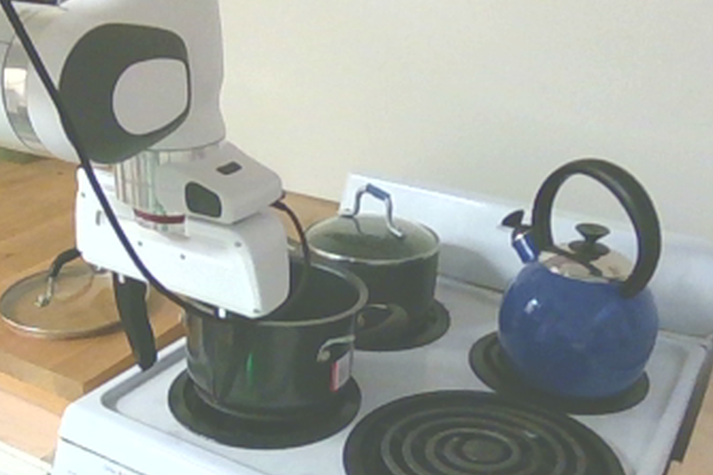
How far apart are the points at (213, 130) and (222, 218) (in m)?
0.070
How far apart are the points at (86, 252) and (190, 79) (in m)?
0.221
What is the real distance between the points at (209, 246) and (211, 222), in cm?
3.7
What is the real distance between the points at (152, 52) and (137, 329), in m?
0.279
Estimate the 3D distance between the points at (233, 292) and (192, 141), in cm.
11.5
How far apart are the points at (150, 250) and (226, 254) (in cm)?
7.8
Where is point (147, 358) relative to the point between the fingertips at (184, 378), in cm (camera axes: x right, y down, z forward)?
-3.5, -1.6, 1.5
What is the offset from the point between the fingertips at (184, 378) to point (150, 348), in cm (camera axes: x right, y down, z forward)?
-3.2, -2.6, 1.3
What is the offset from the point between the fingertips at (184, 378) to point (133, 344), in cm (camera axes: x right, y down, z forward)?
-4.6, -3.0, 0.3
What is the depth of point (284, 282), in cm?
64.5
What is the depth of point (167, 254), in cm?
66.2
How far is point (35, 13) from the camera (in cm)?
52.1
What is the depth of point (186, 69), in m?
0.549
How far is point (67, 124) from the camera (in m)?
0.500
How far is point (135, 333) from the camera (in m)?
0.736
